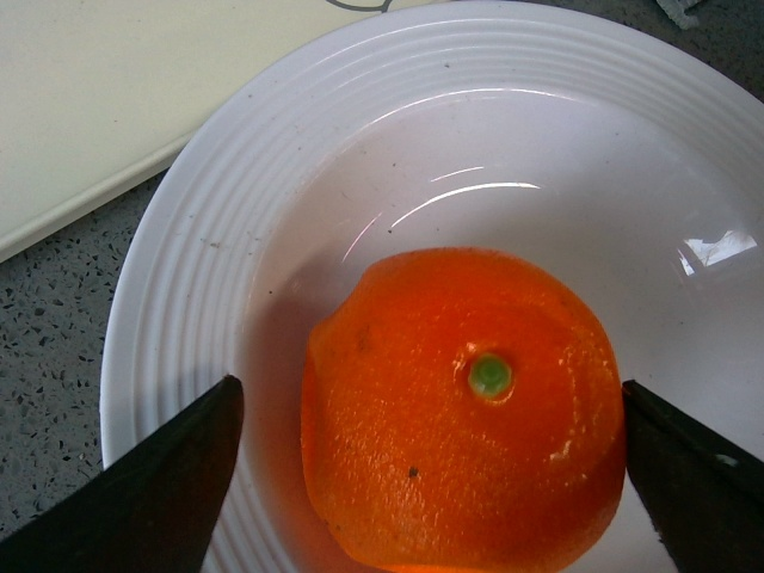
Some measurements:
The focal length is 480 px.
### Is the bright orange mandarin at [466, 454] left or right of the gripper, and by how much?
0.6cm right

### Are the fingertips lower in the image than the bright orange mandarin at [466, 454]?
no

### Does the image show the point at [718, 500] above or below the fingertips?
below

